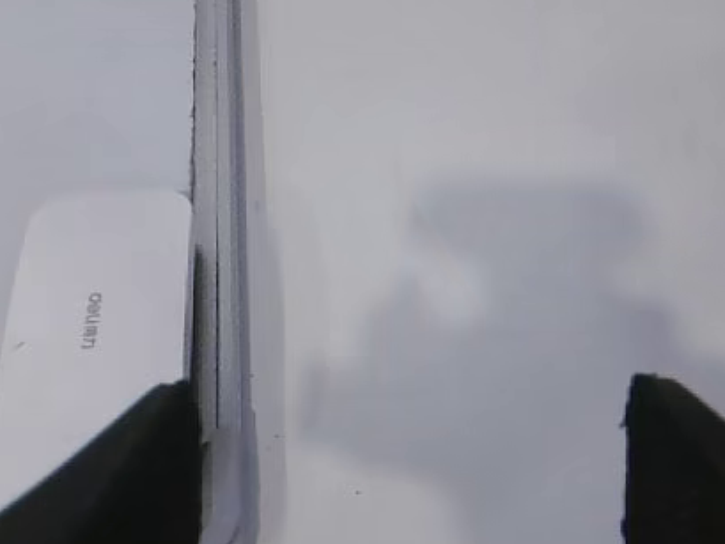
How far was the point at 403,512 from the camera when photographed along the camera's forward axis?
1.017ft

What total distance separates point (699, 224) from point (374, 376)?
163mm

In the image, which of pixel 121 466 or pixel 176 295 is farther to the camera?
pixel 176 295

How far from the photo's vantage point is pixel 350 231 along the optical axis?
1.257 ft

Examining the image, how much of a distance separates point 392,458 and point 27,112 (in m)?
0.24

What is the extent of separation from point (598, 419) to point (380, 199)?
0.14 m

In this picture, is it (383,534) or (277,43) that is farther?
(277,43)

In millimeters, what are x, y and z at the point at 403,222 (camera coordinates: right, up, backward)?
(18, 22, -386)

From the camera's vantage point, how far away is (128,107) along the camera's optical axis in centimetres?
42.0

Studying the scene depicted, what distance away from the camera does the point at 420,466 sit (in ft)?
1.05

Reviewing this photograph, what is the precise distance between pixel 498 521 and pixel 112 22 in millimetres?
317

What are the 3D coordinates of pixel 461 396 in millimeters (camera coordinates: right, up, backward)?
(38, -48, -336)

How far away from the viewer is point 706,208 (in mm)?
385

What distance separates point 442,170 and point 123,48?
0.571ft

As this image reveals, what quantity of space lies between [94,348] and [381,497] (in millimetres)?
112

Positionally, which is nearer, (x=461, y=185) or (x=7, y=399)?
(x=7, y=399)

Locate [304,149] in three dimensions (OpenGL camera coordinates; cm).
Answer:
(-2.8, 5.8, -41.3)

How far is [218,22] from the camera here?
0.45 metres

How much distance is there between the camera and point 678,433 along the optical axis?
0.10m

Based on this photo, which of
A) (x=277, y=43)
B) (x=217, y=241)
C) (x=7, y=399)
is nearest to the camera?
(x=7, y=399)

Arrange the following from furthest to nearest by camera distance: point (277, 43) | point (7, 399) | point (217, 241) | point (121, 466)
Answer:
point (277, 43) → point (217, 241) → point (7, 399) → point (121, 466)

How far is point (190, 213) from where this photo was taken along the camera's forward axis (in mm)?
339

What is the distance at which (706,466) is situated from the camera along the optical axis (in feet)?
0.30
